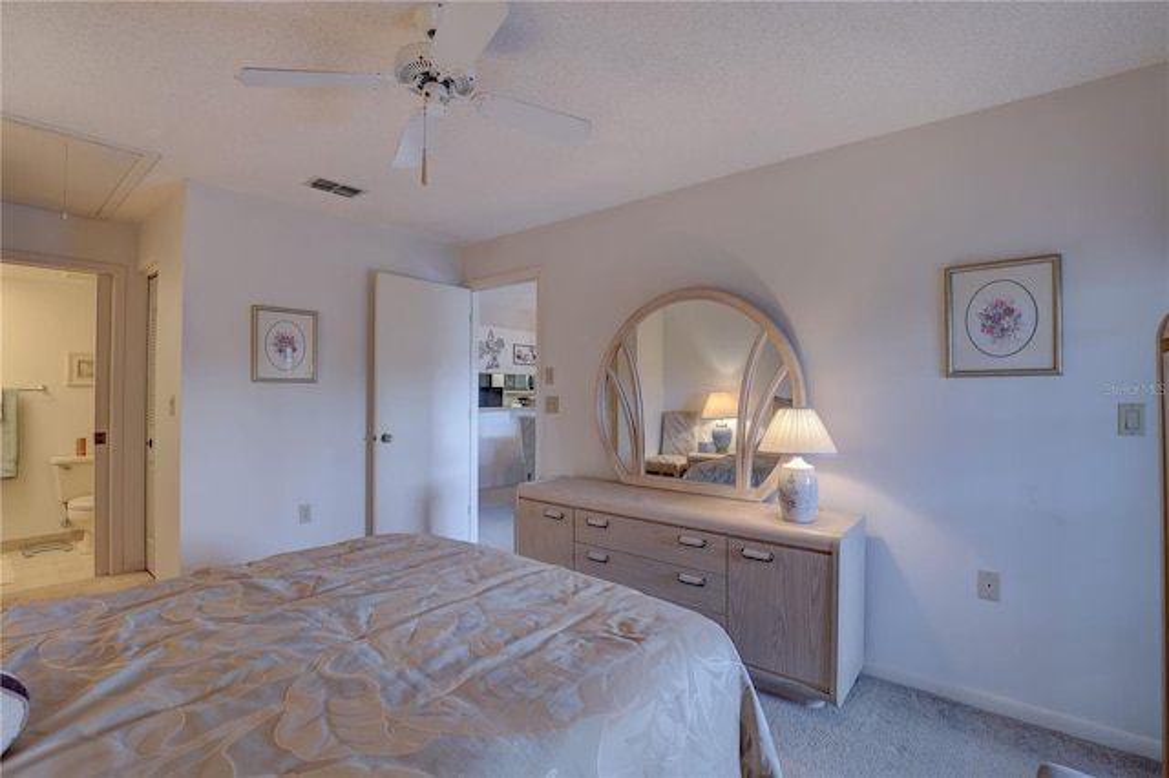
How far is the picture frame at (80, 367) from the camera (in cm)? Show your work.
Endpoints: (81, 352), (81, 387)
Real span ≈ 28.9 cm
Span in pixels = 387 - 352 = 35 px
Focal length ≈ 550 px
Depth = focal length · real span / span in pixels = 550 · 28.9 / 35 = 454.1 cm
